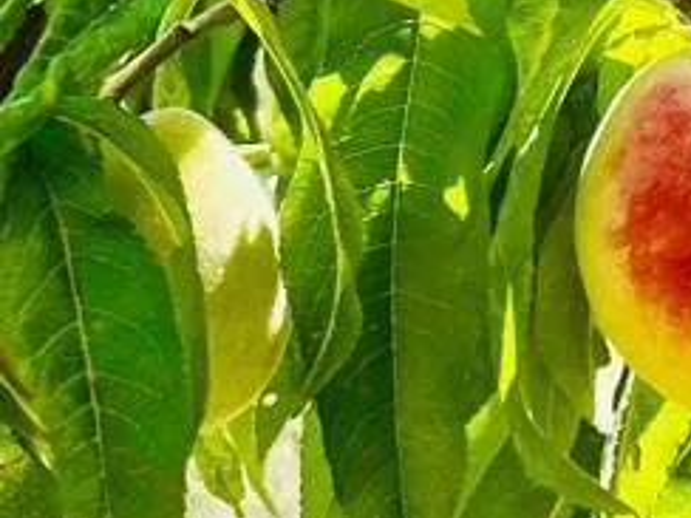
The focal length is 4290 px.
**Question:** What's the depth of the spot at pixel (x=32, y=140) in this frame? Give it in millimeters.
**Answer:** 700 mm.

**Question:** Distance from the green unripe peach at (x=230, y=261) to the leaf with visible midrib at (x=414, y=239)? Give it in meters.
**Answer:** 0.035 m.

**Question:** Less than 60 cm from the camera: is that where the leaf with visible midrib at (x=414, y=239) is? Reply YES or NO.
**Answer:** NO.

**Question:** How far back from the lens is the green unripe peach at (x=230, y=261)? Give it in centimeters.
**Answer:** 75.7 cm.

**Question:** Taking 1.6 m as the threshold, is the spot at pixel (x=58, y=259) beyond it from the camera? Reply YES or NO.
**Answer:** NO.

